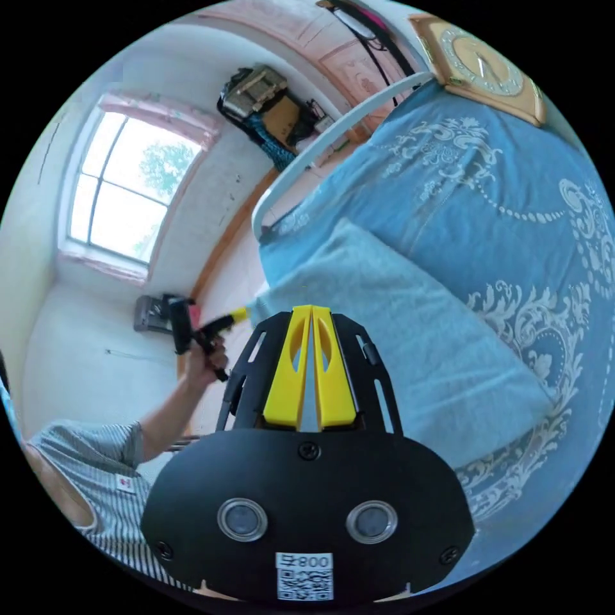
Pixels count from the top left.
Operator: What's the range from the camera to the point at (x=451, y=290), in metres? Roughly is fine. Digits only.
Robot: 0.31
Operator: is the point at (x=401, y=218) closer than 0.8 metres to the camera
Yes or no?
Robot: yes
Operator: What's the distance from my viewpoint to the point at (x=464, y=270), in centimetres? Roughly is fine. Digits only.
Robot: 29
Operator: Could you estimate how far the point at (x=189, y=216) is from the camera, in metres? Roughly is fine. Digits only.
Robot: 2.72
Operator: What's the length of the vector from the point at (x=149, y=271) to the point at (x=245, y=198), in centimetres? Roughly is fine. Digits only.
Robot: 270
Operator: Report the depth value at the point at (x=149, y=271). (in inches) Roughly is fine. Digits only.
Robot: 120
